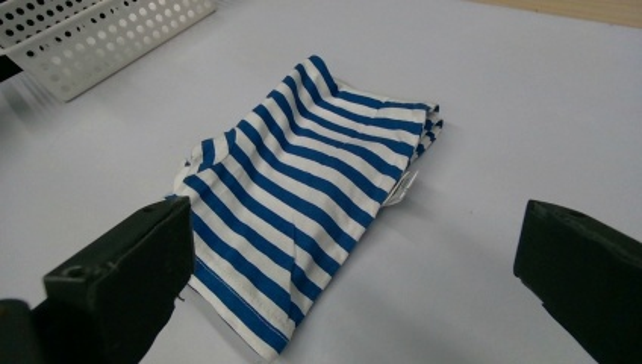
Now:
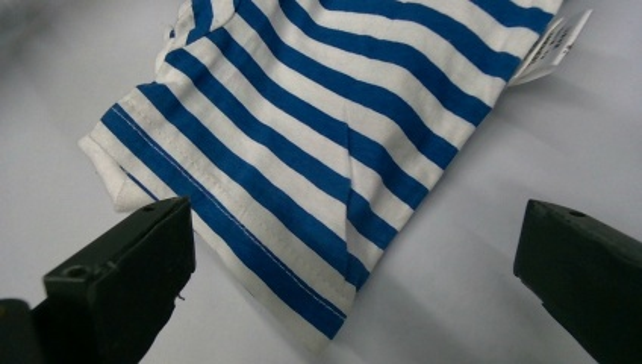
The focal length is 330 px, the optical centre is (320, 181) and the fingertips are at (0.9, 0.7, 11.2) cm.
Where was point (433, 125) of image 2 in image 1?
[343, 226]
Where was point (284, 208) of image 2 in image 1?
[253, 274]
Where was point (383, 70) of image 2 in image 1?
[316, 194]
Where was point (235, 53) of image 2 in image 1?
[227, 178]
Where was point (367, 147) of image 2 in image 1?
[304, 239]
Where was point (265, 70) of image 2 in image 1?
[245, 189]
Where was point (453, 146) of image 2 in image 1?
[354, 239]
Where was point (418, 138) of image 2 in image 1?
[335, 234]
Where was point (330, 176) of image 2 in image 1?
[283, 256]
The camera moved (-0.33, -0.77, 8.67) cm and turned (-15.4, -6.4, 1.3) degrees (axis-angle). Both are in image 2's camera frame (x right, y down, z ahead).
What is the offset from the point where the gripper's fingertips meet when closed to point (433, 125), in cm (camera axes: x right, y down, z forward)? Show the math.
In image 1: (343, 226)
Lens distortion: small
Without the rotation = (343, 226) rotated by (15.4, 6.4, -1.3) degrees = (381, 136)
Shift in x = 381 − 433 = -52 px
Pixels from centre = 381 − 320 = 61 px
Depth = (focal length × move right − pixels from centre × move ahead) ÷ shift = (330 × (-0.33) − 61 × 8.67) ÷ (-52) = (-108.9 − 528.87) ÷ (-52) = -637.77 ÷ (-52) = 12.3 cm
Right of the camera = (x − centre x) × depth ÷ focal length = (433 − 320) × 12.3 ÷ 330 = 4.2 cm
Down from the camera = (y − centre y) × depth ÷ focal length = (125 − 181) × 12.3 ÷ 330 = -2.1 cm
From the fingertips = (right, down, depth) − fingertips = (4.2, -2.1, 12.3) − (0.9, 0.7, 11.2) = (3.3, -2.8, 1.1) cm
Would the fingertips close on that exact spot? no
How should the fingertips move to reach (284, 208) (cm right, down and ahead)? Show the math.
In image 1: (253, 274)
Lens distortion: small
Without the rotation = (253, 274) rotated by (15.4, 6.4, -1.3) degrees = (294, 183)
Shift in y = 183 − 208 = -25 px
Pixels from centre = 183 − 181 = 2 px
Depth = (focal length × move down − pixels from centre × move ahead) ÷ shift = (330 × (-0.77) − 2 × 8.67) ÷ (-25) = (-254.1 − 17.34) ÷ (-25) = -271.44 ÷ (-25) = 10.9 cm
Right of the camera = (x − centre x) × depth ÷ focal length = (284 − 320) × 10.9 ÷ 330 = -1.2 cm
Down from the camera = (y − centre y) × depth ÷ focal length = (208 − 181) × 10.9 ÷ 330 = 0.9 cm
From the fingertips = (right, down, depth) − fingertips = (-1.2, 0.9, 10.9) − (0.9, 0.7, 11.2) = (-2.1, 0.2, -0.3) cm
Would the fingertips close on that exact spot? maybe
